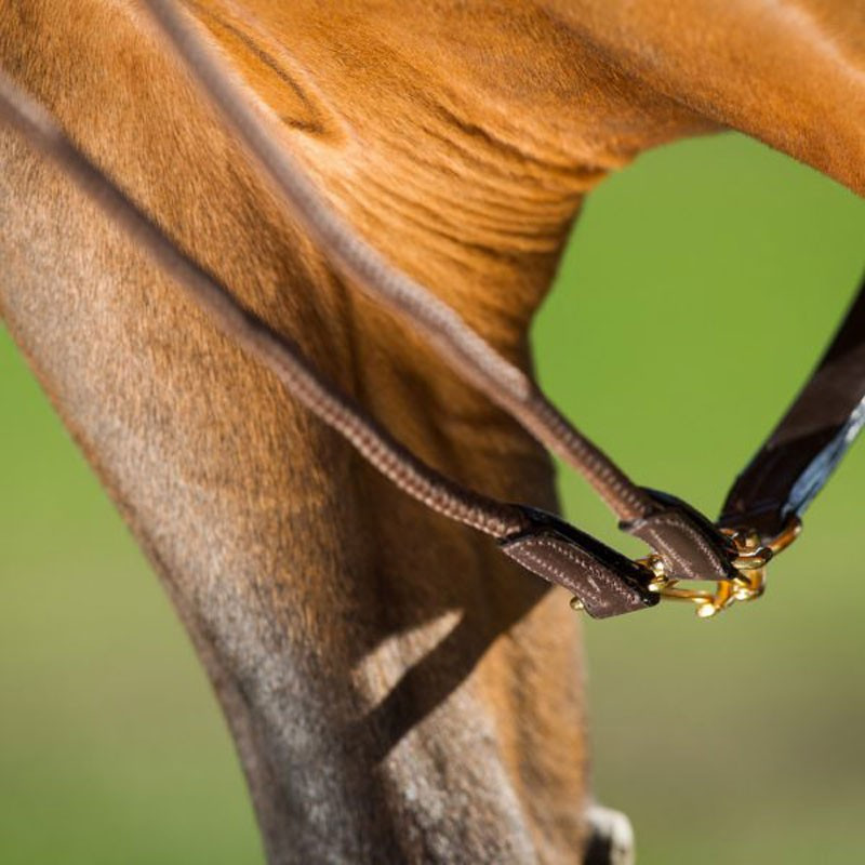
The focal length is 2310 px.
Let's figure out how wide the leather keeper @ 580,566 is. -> Around 0.023 m.
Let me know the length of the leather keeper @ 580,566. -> Around 0.060 m.
